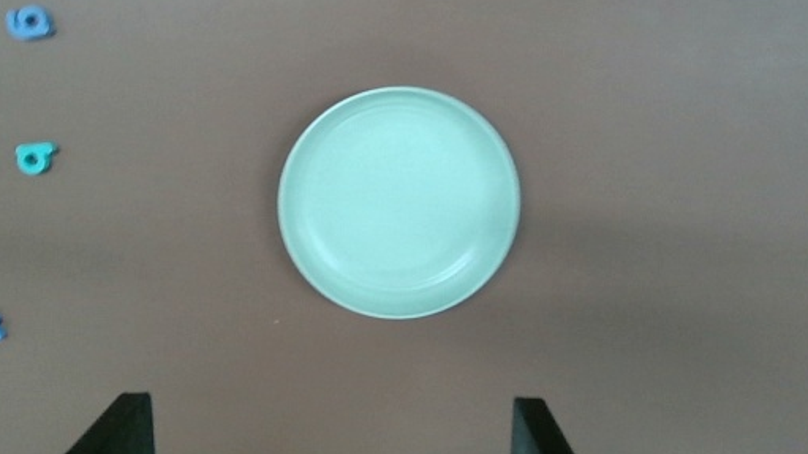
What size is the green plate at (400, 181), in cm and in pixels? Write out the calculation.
Actual size ≈ 20.0 cm
Opposite edges: (279, 203), (519, 203)
Size in pixels = 519 - 279 = 240 px
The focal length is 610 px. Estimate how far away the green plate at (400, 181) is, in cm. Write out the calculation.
Distance from the camera = focal length * actual size / size in pixels = 610 * 20.0 / 240 = 50.8 cm
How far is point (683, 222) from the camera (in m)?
0.536
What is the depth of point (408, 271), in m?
0.541
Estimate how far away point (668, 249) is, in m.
0.541
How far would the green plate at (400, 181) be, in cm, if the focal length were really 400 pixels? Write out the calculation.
Distance from the camera = focal length * actual size / size in pixels = 400 * 20.0 / 240 = 33.3 cm
